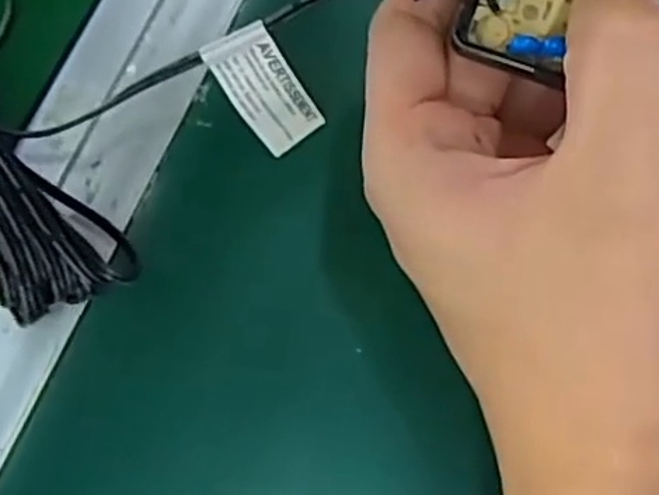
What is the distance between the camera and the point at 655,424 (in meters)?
0.17

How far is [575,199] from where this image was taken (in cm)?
16.2

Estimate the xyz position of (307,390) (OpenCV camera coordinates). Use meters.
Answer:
(-0.016, 0.108, 0.636)

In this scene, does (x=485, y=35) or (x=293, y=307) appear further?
(x=293, y=307)

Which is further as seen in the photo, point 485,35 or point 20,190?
point 20,190

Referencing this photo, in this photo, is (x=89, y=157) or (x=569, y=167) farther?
(x=89, y=157)

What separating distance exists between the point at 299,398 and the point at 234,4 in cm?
41.1

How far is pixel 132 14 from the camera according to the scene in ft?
0.86

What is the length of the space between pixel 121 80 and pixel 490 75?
12.1 centimetres

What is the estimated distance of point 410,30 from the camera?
0.660ft

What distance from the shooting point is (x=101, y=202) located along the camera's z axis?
246mm

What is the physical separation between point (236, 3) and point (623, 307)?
0.16 metres

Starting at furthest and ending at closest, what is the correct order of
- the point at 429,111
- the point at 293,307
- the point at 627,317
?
the point at 293,307 → the point at 429,111 → the point at 627,317

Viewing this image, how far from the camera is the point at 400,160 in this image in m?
0.19

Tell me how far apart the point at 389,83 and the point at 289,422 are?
449 mm

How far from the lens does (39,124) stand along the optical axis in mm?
247

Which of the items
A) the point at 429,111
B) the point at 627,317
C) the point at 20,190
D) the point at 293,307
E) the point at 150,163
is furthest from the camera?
the point at 293,307

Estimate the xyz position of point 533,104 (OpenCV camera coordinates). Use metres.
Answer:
(0.053, -0.037, 0.207)

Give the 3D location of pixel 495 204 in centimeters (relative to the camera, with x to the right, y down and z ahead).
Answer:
(3.5, -0.9, 17.3)

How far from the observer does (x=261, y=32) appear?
0.690ft

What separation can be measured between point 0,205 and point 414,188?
0.368 ft

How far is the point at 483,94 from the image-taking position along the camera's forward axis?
0.20m
